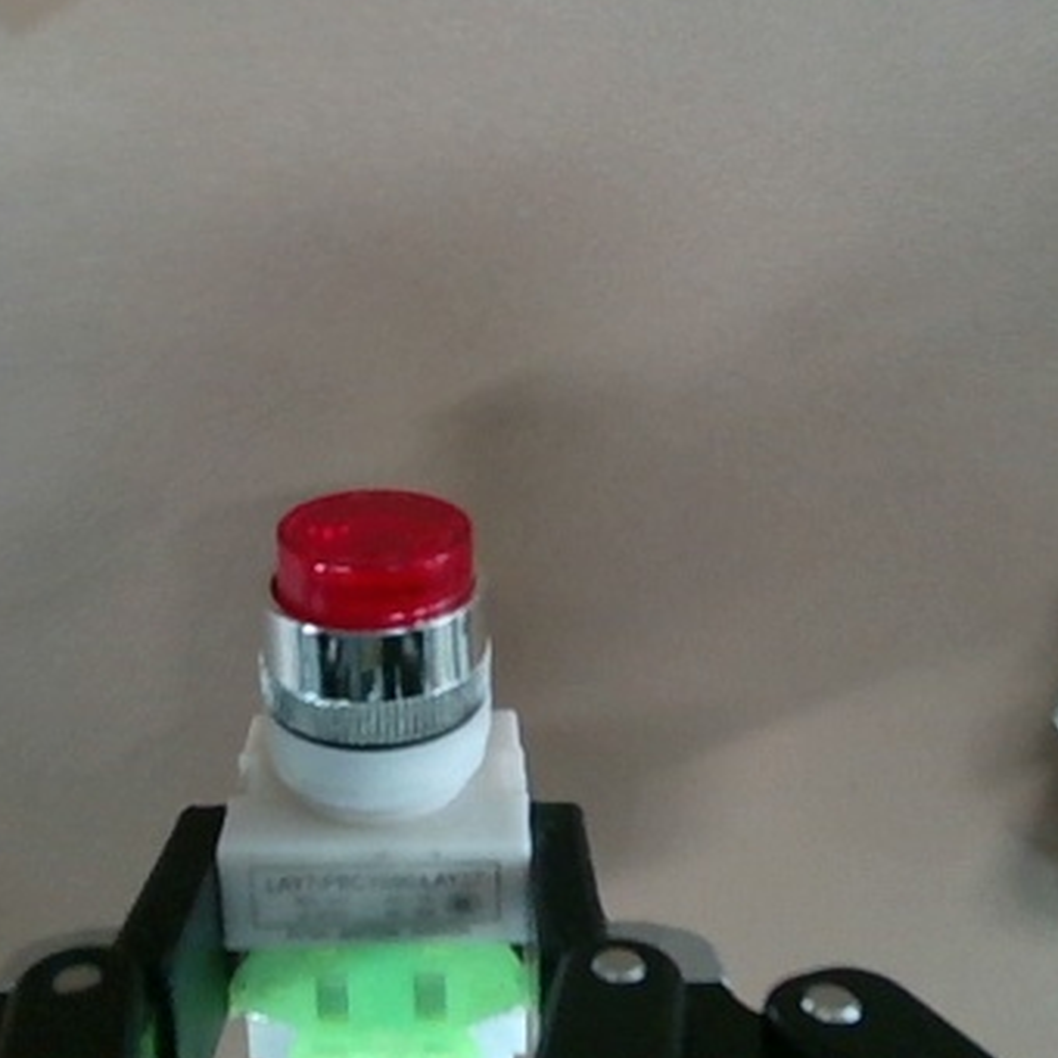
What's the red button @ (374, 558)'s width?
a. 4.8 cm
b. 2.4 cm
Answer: b.
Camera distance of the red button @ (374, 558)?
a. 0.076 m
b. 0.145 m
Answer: b.
